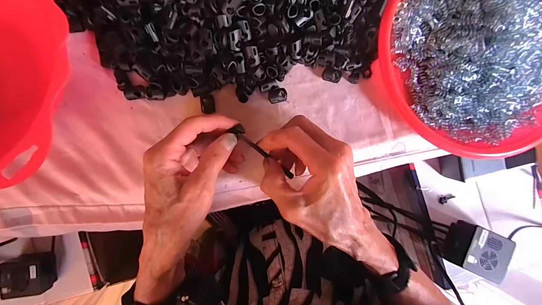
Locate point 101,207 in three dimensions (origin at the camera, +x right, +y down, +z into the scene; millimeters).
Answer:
(-183, 60, 287)

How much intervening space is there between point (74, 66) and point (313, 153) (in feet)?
0.864

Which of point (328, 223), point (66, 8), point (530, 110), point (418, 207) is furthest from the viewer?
point (418, 207)

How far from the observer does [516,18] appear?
0.861 feet

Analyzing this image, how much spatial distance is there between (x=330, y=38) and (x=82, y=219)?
0.327m

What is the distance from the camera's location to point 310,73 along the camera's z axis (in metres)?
0.293

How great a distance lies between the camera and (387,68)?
0.905ft

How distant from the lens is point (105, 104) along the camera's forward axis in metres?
0.280

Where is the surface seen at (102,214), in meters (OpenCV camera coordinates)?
(-0.183, 0.067, 0.286)

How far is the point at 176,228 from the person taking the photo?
21.2cm

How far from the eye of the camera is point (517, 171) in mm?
495

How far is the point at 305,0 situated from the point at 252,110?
120 mm

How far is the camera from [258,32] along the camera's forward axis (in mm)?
260

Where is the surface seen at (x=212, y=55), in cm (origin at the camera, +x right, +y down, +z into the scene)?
(-5.8, -9.8, 26.5)

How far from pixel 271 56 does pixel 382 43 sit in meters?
0.116

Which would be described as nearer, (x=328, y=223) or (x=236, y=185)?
(x=328, y=223)

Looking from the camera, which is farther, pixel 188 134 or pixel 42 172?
pixel 42 172

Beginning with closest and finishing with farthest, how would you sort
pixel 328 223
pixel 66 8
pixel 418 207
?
pixel 328 223 < pixel 66 8 < pixel 418 207

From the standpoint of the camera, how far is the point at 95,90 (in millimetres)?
279

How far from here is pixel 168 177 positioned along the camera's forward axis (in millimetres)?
216

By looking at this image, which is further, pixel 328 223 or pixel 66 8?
pixel 66 8

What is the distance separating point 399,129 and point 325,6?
15.5 cm

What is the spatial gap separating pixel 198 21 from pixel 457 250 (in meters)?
0.512
